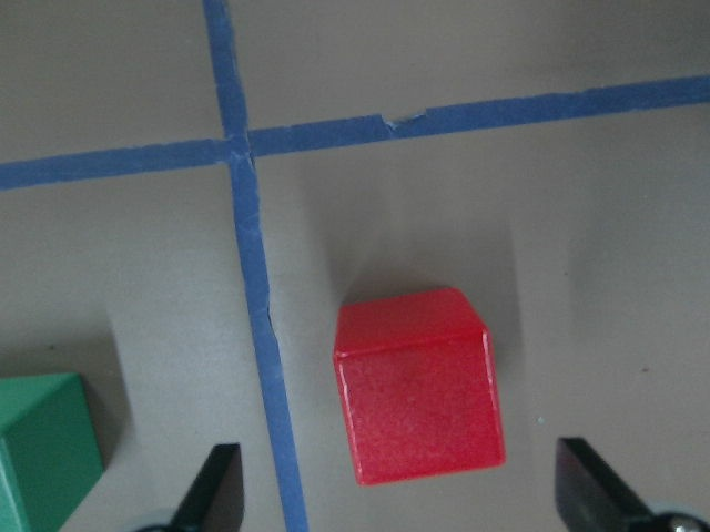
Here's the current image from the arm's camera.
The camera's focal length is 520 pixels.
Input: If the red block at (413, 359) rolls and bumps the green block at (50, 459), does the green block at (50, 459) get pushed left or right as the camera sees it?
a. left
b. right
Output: a.
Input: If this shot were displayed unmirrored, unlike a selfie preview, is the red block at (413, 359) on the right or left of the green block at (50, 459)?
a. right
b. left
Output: a.
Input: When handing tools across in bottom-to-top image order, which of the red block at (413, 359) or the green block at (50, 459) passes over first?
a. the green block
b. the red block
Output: a.
